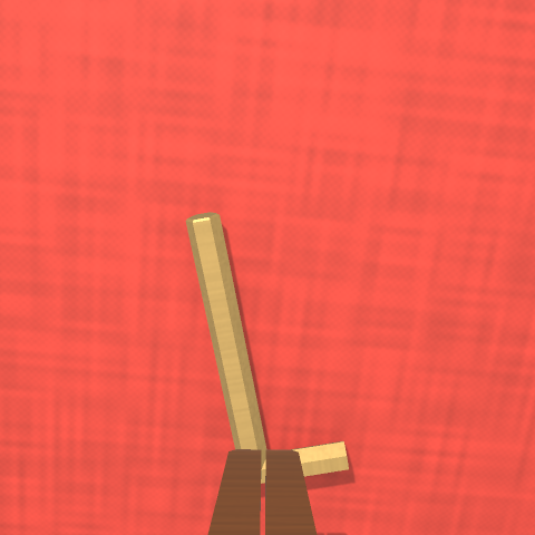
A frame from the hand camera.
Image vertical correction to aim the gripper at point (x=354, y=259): up
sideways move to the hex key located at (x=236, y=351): 6 mm left
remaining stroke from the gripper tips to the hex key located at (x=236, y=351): 31 mm
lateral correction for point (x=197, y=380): 16 mm left
